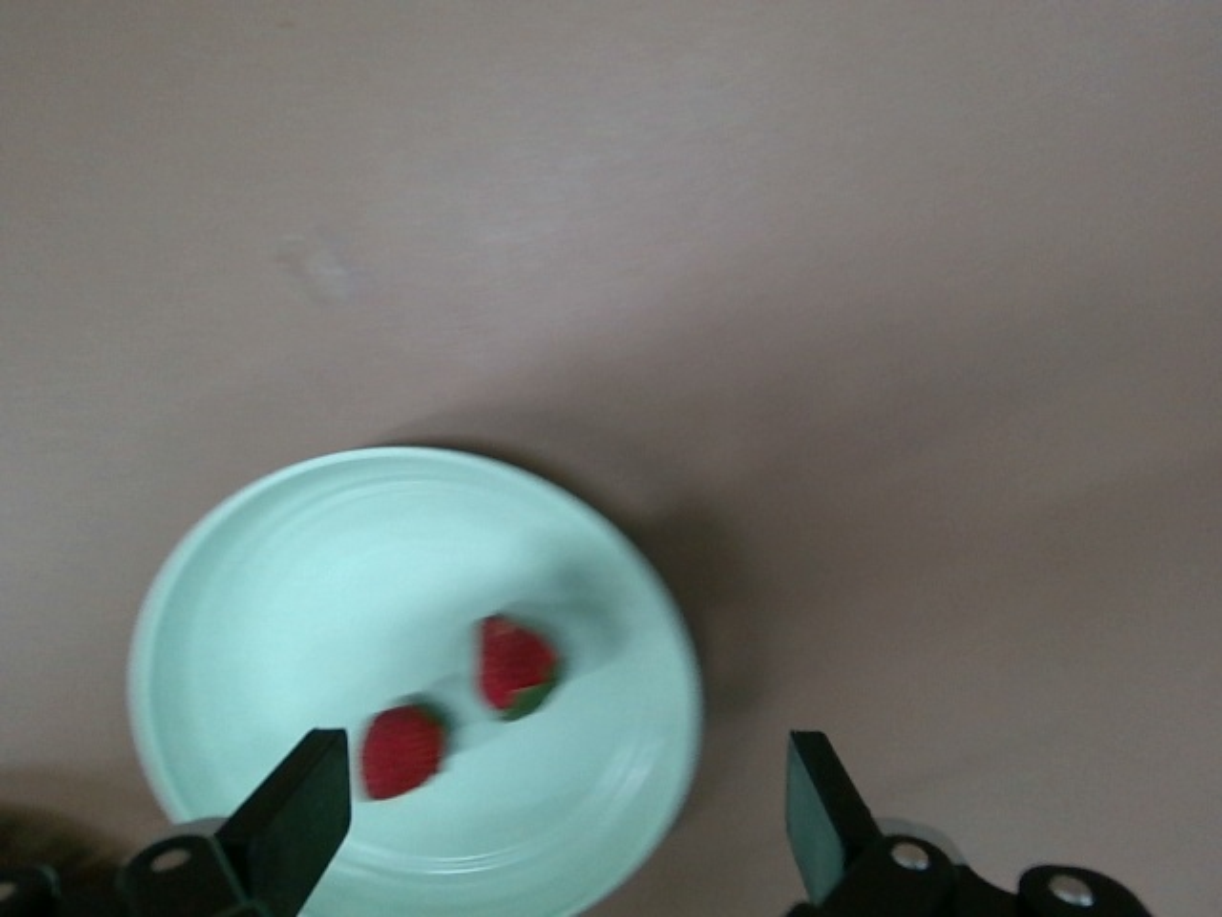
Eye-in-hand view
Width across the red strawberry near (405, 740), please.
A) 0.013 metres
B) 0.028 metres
B

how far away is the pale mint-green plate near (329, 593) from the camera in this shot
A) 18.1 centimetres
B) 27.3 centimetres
B

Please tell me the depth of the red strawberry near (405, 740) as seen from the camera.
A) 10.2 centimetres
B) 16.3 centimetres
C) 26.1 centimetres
C

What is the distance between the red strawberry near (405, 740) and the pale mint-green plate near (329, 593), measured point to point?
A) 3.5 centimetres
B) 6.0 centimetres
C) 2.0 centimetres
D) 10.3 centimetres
B

